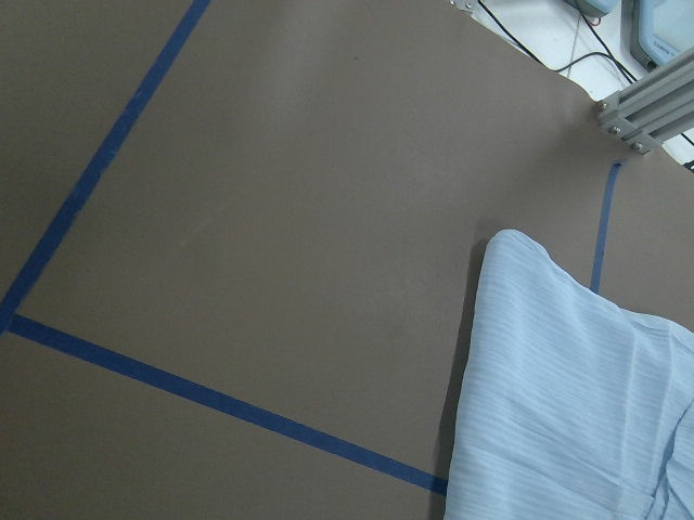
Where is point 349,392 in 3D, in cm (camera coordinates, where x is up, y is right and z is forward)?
(-8.7, 0.1, 33.8)

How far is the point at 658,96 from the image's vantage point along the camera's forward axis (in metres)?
0.460

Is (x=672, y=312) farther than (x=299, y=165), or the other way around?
(x=672, y=312)

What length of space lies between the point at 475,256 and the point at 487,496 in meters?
0.179

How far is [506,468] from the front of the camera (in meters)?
0.363

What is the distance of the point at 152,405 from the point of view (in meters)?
0.290

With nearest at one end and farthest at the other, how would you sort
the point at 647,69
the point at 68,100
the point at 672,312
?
1. the point at 68,100
2. the point at 672,312
3. the point at 647,69

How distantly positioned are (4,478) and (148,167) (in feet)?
0.623

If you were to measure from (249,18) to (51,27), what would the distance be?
0.134 metres

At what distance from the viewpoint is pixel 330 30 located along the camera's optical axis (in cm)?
40.7

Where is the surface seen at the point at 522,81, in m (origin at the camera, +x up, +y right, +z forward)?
(0.174, 0.167, 0.483)

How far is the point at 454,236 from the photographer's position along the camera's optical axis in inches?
16.03

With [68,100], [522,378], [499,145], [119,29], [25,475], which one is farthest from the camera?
[499,145]

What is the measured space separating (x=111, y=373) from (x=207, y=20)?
0.833 feet

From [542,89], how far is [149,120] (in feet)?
1.201

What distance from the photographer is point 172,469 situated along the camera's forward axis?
28.6cm

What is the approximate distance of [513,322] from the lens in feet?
1.307

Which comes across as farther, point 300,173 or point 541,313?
point 541,313

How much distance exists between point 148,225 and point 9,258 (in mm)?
75

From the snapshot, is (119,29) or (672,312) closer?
(119,29)

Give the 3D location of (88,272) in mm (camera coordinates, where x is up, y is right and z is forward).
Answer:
(-5, -151, 294)

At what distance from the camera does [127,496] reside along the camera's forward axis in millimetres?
274

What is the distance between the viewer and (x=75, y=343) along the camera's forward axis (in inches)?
11.11
